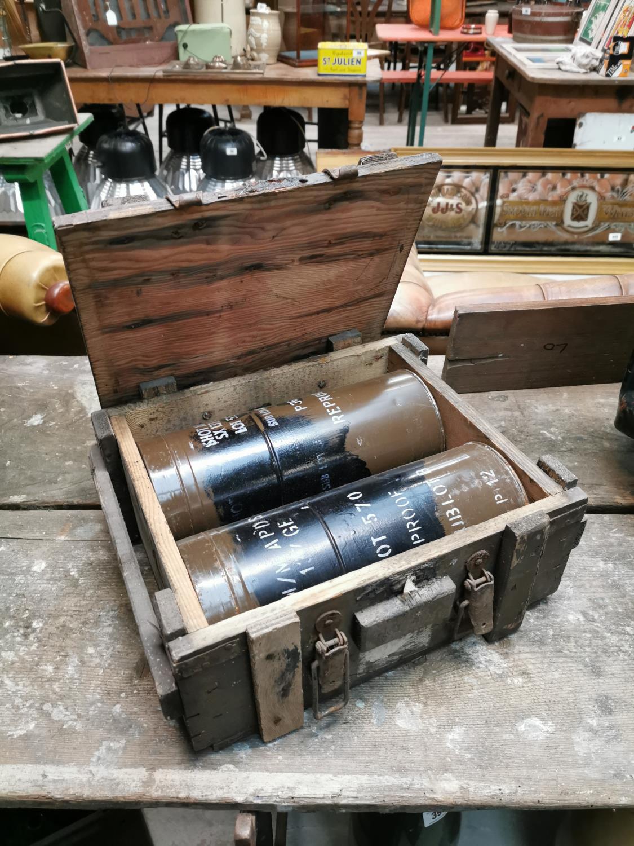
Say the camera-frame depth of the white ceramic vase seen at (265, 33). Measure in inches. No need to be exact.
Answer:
The depth is 131 inches.
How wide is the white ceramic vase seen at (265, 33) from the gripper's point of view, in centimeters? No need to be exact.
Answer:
Approximately 13 centimeters.
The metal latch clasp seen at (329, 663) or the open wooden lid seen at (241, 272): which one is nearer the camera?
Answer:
The nearer one is the metal latch clasp.
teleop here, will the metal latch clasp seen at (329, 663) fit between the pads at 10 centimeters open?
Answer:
yes
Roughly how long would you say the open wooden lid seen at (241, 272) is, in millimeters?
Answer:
My estimate is 470 millimeters.
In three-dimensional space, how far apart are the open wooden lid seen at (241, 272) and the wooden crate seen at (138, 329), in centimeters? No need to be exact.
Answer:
It's about 16 centimeters.
